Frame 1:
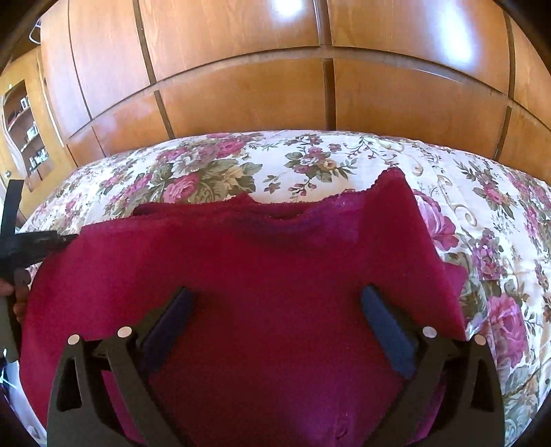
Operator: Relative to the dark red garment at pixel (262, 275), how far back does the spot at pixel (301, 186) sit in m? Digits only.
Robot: 0.076
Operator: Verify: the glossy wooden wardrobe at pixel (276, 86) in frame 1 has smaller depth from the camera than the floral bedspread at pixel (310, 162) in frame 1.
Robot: no
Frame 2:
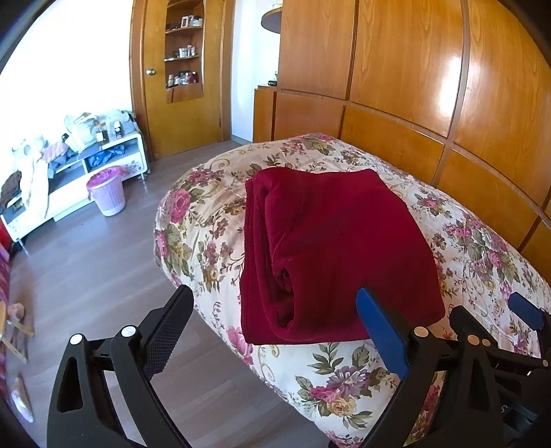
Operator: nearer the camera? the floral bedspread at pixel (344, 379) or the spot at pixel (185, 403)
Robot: floral bedspread at pixel (344, 379)
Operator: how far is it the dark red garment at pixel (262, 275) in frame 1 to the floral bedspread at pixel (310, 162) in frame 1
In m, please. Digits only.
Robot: 0.152
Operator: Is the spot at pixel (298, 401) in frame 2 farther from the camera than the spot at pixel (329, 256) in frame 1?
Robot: yes
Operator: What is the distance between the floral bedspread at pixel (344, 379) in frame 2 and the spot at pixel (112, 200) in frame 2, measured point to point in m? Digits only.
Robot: 1.512
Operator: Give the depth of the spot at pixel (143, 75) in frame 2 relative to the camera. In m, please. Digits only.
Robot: 1.166
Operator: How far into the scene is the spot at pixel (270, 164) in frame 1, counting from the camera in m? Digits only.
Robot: 0.235
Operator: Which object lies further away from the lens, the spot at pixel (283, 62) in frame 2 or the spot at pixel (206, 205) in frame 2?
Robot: spot at pixel (283, 62) in frame 2
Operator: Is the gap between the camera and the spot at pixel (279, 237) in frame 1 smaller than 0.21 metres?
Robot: yes
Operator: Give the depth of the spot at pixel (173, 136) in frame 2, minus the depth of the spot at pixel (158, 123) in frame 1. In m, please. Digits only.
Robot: 1.307
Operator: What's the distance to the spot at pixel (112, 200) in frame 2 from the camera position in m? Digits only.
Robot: 1.093
